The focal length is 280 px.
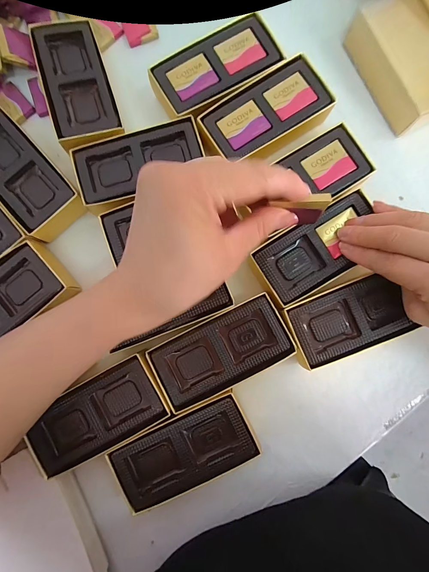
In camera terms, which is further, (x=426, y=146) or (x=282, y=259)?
(x=426, y=146)

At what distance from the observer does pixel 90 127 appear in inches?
9.84

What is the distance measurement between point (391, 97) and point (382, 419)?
0.304 m

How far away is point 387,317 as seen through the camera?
244mm

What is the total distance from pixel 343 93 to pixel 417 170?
0.355 feet

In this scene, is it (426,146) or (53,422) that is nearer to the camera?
(53,422)

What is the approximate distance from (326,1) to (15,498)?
56.3cm

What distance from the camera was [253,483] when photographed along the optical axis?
254mm

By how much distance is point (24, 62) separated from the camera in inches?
10.70

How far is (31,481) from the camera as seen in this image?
0.250 meters

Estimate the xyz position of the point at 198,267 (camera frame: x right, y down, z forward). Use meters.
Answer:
(-0.008, -0.009, 0.144)

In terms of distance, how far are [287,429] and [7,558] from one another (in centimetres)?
25.7

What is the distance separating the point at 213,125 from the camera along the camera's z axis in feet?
0.814

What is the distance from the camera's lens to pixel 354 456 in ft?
0.830

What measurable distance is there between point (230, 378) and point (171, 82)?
26.8 centimetres

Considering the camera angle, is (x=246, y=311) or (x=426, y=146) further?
(x=426, y=146)

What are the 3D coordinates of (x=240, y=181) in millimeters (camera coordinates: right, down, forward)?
(12, -51, 134)

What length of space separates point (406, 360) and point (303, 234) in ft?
0.508

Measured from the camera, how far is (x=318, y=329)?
9.48 inches

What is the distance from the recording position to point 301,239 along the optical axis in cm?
24.6

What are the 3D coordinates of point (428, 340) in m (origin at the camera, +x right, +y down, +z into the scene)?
(0.200, 0.051, 0.260)
